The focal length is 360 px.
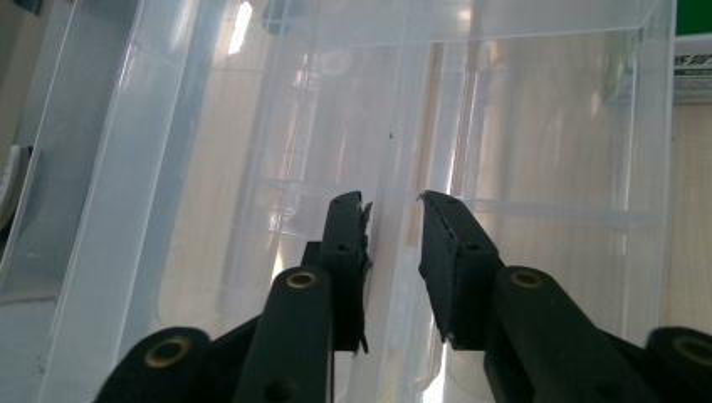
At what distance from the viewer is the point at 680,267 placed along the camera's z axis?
221 mm

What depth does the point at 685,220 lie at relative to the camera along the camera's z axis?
22.5 cm

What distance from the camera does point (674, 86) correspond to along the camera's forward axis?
216mm

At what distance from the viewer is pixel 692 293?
21.7 cm
